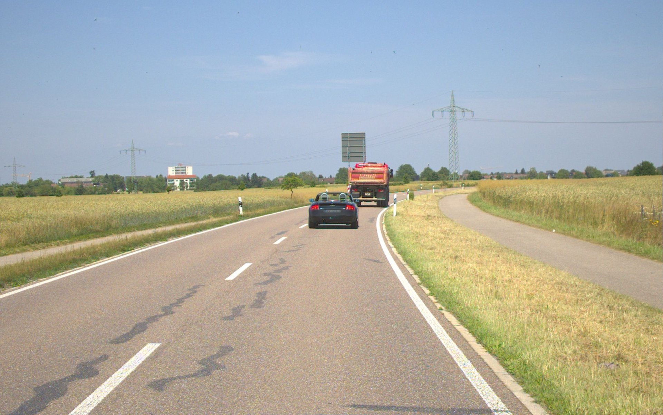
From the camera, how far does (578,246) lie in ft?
110

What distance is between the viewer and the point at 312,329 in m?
12.7

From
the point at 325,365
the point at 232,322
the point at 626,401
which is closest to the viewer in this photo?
the point at 626,401

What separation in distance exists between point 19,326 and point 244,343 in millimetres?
2835

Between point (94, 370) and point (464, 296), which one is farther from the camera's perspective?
point (464, 296)

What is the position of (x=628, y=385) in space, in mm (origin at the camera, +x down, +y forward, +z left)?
(1360, 8885, -2246)

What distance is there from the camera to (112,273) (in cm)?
2029

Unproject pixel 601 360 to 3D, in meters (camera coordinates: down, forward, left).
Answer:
(1.35, 10.24, -2.36)

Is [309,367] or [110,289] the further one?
[110,289]

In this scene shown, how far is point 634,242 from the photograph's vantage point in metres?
32.0

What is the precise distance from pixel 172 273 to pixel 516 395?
12.5 meters

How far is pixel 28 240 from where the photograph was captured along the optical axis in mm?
42824

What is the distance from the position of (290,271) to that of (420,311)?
635 centimetres

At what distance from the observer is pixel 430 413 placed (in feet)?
26.5

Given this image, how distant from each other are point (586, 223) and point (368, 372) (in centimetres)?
3585

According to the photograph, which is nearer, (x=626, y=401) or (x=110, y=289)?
(x=626, y=401)

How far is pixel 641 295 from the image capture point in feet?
65.0

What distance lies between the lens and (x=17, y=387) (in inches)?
354

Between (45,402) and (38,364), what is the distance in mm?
1742

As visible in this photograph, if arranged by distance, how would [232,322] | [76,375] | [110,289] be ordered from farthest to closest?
1. [110,289]
2. [232,322]
3. [76,375]

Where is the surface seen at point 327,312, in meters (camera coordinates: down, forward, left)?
(1.32, 14.42, 0.03)

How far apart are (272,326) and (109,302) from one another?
3.35 meters

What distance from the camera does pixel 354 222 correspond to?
1645 inches
